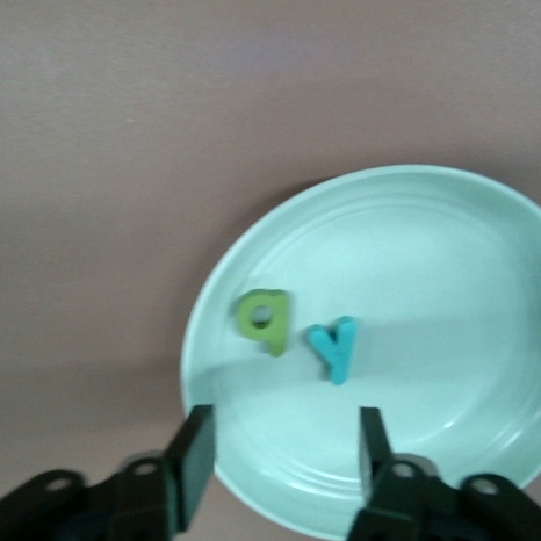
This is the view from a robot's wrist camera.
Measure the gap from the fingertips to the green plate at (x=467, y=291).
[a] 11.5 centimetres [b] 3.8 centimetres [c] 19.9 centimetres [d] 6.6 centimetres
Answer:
[a] 11.5 centimetres
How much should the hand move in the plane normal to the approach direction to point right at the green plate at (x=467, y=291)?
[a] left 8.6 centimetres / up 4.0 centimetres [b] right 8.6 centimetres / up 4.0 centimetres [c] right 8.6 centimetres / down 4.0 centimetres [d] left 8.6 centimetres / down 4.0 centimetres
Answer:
[b] right 8.6 centimetres / up 4.0 centimetres
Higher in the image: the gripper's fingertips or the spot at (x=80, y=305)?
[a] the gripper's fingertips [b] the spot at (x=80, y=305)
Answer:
[b] the spot at (x=80, y=305)
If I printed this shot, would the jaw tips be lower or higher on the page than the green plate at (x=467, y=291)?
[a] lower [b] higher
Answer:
[a] lower
